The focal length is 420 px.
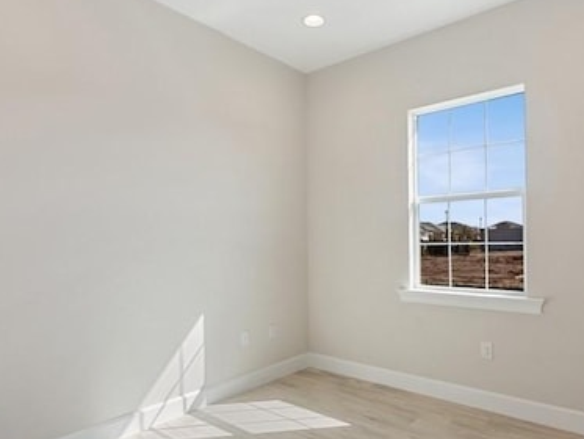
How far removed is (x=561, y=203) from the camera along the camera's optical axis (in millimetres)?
2624

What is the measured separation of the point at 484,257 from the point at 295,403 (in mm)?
1785

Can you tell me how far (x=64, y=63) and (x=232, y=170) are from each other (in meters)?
1.33

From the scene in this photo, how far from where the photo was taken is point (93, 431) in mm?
2489

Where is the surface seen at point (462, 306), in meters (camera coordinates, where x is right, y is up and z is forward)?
(1.26, -0.65, 3.01)

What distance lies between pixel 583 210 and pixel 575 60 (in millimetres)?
944

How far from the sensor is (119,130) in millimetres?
2717

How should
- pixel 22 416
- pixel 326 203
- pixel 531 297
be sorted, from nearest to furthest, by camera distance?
pixel 22 416
pixel 531 297
pixel 326 203

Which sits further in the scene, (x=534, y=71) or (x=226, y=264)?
(x=226, y=264)

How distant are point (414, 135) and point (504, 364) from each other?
187 cm

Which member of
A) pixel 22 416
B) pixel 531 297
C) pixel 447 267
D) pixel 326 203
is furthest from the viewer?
pixel 326 203

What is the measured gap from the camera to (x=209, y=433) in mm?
2655

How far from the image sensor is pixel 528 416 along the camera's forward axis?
2674mm

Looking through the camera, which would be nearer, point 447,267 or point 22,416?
point 22,416

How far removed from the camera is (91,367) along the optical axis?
2.51 m

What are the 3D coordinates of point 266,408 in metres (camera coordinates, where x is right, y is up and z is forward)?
(-0.18, -1.40, 3.03)

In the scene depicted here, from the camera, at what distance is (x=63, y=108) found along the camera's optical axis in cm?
248

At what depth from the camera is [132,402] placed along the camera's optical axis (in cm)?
269

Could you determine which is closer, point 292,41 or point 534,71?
point 534,71

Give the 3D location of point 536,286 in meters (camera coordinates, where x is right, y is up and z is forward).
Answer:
(1.63, -0.45, 2.71)

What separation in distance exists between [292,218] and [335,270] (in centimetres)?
63

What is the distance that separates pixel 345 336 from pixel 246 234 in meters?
1.29

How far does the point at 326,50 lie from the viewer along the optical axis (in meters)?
3.66
